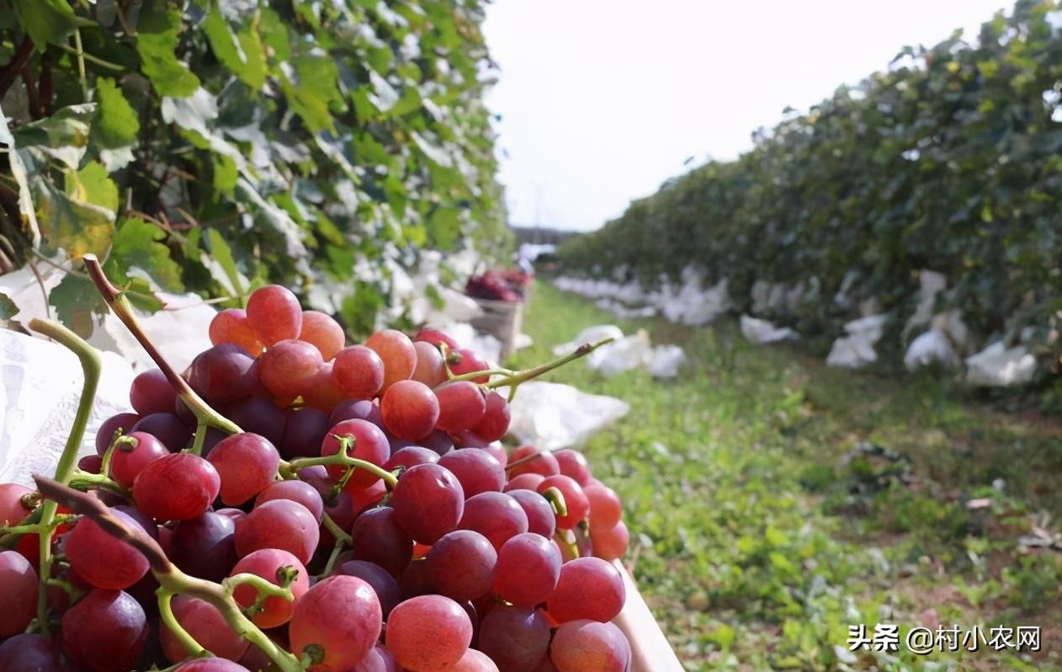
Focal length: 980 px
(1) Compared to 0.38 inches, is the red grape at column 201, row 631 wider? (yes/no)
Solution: Yes
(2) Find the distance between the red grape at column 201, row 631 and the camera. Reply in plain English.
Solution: The red grape at column 201, row 631 sits about 10.1 inches away.
